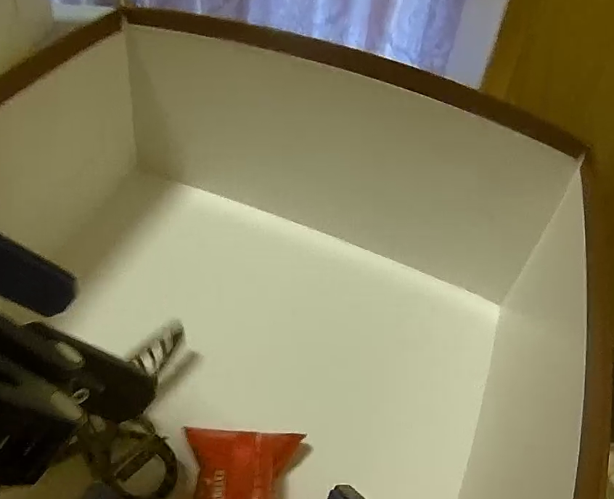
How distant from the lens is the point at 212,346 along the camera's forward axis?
25.6 centimetres

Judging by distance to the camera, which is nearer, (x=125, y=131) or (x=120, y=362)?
(x=120, y=362)

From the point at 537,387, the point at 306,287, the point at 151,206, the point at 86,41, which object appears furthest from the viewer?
the point at 151,206

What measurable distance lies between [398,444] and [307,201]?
143mm

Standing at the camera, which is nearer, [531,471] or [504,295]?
[531,471]

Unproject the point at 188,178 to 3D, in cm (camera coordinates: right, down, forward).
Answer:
(-7.2, -4.5, 33.2)

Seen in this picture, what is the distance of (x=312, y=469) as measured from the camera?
0.220m

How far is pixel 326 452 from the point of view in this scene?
226 mm

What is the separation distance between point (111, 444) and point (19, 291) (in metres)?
0.083

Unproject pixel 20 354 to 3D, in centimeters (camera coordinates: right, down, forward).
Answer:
(-5.6, 1.9, 9.5)

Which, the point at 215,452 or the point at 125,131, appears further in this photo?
the point at 125,131

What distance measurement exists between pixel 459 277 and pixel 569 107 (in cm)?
29.3

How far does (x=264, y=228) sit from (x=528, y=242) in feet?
0.488

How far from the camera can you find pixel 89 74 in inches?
10.13

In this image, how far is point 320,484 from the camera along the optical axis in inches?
8.47

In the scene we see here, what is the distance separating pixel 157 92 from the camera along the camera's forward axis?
29.5 centimetres

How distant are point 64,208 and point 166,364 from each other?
107mm

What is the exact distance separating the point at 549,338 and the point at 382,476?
9.4cm

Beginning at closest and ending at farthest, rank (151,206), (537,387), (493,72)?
(537,387)
(151,206)
(493,72)

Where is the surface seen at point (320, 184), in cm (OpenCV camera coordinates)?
(0.8, -3.6, 30.0)

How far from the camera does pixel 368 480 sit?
0.220 meters

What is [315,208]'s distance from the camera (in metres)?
0.312

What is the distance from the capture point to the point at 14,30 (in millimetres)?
434
